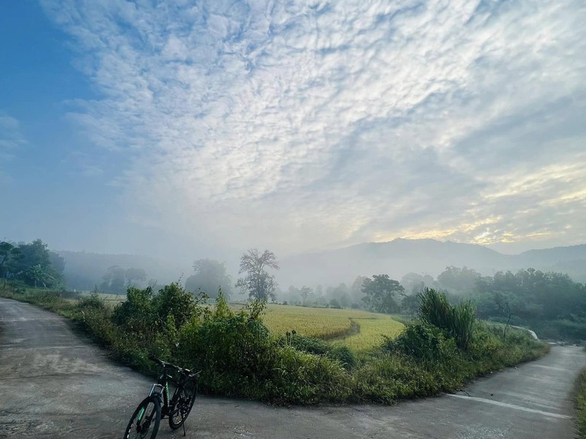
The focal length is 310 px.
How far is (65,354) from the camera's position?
972 cm

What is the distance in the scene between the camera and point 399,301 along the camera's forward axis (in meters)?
71.5

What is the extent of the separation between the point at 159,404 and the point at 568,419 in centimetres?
970

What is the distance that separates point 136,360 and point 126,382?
1554mm

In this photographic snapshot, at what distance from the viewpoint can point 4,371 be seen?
24.6 feet

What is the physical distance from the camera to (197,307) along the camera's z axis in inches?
483

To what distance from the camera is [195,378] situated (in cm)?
494

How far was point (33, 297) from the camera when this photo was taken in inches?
1145

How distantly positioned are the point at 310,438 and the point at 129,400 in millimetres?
3724

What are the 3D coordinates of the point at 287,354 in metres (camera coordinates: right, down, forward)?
(-0.21, 3.45, 7.98)

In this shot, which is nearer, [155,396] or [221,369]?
[155,396]

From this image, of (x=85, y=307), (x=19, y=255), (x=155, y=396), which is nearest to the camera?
(x=155, y=396)

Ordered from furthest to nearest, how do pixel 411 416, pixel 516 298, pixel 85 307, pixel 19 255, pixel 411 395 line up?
1. pixel 516 298
2. pixel 19 255
3. pixel 85 307
4. pixel 411 395
5. pixel 411 416

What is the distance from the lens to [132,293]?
1427 cm

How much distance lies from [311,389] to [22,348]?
10049 millimetres

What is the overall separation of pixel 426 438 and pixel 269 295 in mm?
69748

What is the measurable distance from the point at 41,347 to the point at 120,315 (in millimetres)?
3795

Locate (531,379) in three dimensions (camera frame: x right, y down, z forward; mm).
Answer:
(9588, 6506, 13652)

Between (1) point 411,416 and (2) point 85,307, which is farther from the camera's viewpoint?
(2) point 85,307

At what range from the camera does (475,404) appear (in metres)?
8.82

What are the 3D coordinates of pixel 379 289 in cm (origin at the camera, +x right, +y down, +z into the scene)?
(1810, 1523, 6900)

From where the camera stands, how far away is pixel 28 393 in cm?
612

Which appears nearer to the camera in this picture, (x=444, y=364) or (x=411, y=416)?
(x=411, y=416)
